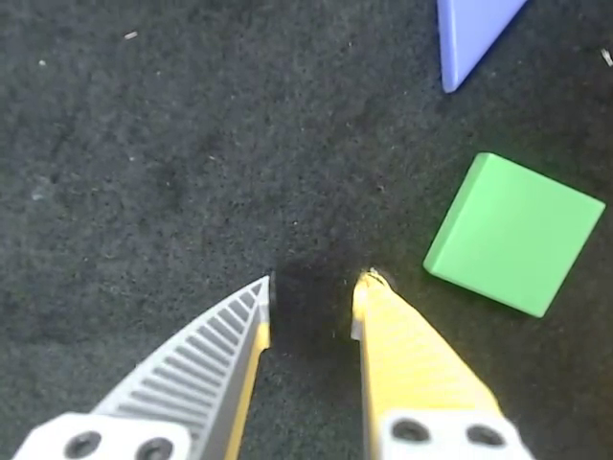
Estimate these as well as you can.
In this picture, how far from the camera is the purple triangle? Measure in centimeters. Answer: 11.9
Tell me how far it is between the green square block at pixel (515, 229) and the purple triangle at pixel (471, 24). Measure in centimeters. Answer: 5.9
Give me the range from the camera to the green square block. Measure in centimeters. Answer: 12.7
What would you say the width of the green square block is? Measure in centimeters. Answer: 3.9
